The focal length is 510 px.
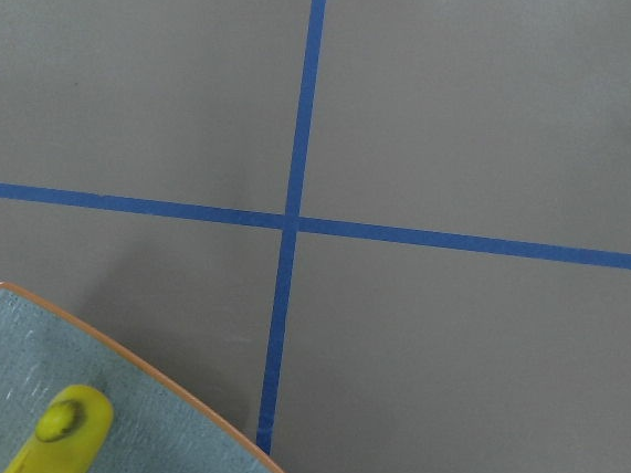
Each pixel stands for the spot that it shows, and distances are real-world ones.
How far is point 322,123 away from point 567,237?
0.183 m

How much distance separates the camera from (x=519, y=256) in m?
0.345

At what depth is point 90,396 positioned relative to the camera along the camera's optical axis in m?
0.267

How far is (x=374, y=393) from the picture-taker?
0.337 metres

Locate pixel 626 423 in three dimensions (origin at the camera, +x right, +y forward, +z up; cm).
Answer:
(20.0, 33.2, -12.1)

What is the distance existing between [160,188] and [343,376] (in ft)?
0.585

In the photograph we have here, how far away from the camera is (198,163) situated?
14.01 inches

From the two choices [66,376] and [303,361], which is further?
[303,361]

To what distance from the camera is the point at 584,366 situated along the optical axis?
0.337 m

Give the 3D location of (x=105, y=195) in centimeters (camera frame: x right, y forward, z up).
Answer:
(-14.6, 35.5, 2.9)

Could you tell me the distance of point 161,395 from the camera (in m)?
0.284

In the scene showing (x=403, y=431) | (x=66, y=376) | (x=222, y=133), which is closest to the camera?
(x=66, y=376)

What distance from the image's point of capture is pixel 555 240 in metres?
0.346

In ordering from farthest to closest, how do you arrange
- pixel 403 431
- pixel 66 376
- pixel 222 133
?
1. pixel 222 133
2. pixel 403 431
3. pixel 66 376

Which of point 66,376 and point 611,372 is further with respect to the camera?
point 611,372

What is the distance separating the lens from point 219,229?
1.151 ft

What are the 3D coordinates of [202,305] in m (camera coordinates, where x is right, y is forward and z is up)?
(-0.076, 0.345, -0.047)

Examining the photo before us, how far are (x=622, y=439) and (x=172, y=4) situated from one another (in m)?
0.425

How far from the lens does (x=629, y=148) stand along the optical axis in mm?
351

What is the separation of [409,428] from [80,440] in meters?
0.197

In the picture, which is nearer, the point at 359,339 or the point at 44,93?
the point at 359,339

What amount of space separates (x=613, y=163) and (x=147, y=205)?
320 millimetres

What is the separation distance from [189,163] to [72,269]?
10.8 centimetres
